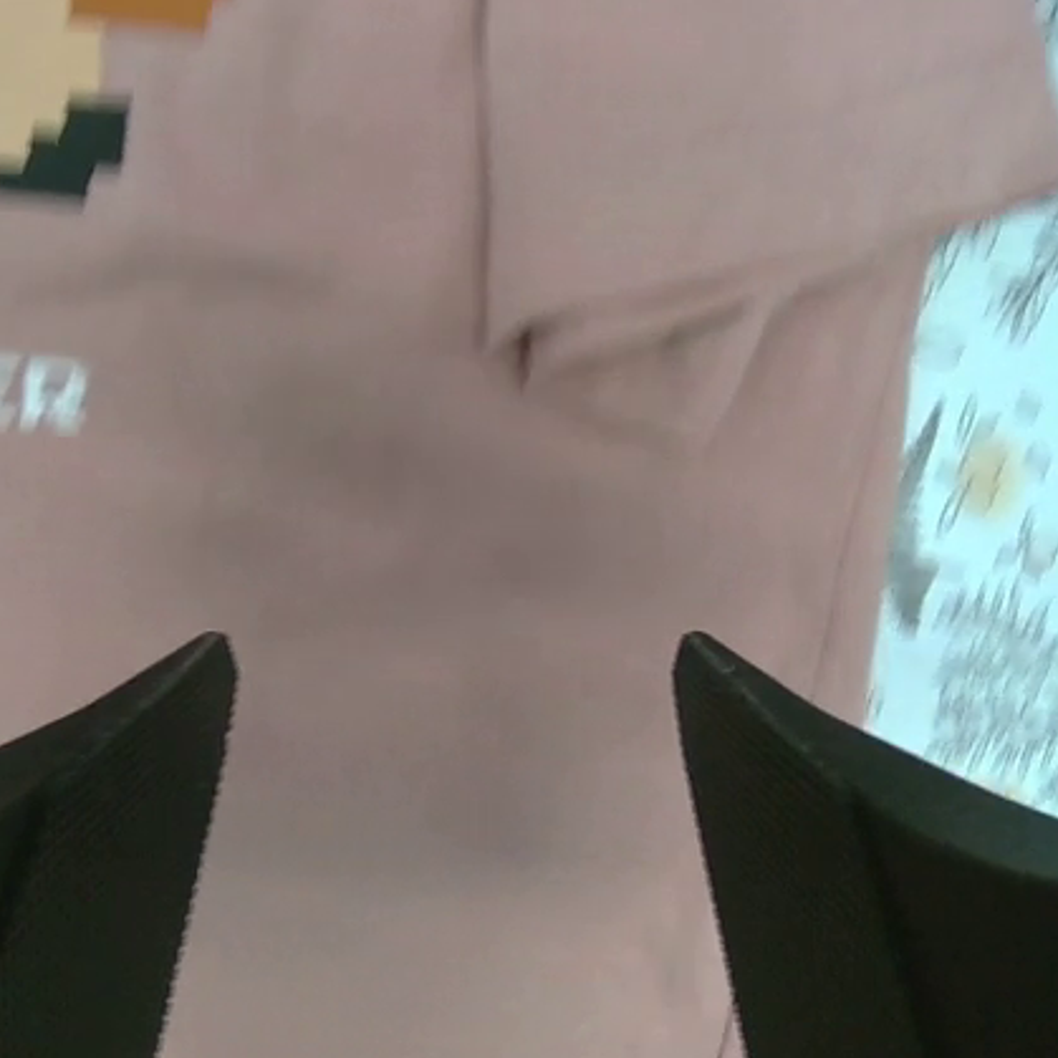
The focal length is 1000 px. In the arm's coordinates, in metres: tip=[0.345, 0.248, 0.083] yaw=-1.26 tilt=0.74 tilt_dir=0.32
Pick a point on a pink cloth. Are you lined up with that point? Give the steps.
Pink cloth: at (455, 364)
Spot straight below the gripper: (459, 575)
Offset right in the image ~ -0.001 m
Offset up in the image ~ 0.046 m
Image right, in the arm's axes = (cos(yaw), sin(yaw)) = (cos(-1.26), sin(-1.26)) = (0.306, -0.952)
Image up, in the arm's axes = (-sin(yaw), cos(yaw)) = (0.952, 0.306)
Move = offset right * image right + offset up * image up = -0.001 * (0.306, -0.952) + 0.046 * (0.952, 0.306) = (0.043, 0.015) m
Goal = tip + move = (0.345, 0.248) + (0.043, 0.015) = (0.388, 0.263) m
Distance to move = sqrt(0.043**2 + 0.015**2) = 0.046 m
Lined up (within 0.02 m)? 0.046 >= 0.02, so no
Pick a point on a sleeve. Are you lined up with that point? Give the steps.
Sleeve: at (743, 102)
Spot straight below the gripper: (459, 575)
Offset right in the image ~ 0.056 m
Offset up in the image ~ 0.097 m
Image right, in the arm's axes = (cos(yaw), sin(yaw)) = (cos(-1.26), sin(-1.26)) = (0.306, -0.952)
Image up, in the arm's axes = (-sin(yaw), cos(yaw)) = (0.952, 0.306)
Move = offset right * image right + offset up * image up = 0.056 * (0.306, -0.952) + 0.097 * (0.952, 0.306) = (0.109, -0.024) m
Goal = tip + move = (0.345, 0.248) + (0.109, -0.024) = (0.454, 0.224) m
Distance to move = sqrt(0.109**2 + (-0.024)**2) = 0.112 m
Lined up (within 0.02 m)? 0.112 >= 0.02, so no
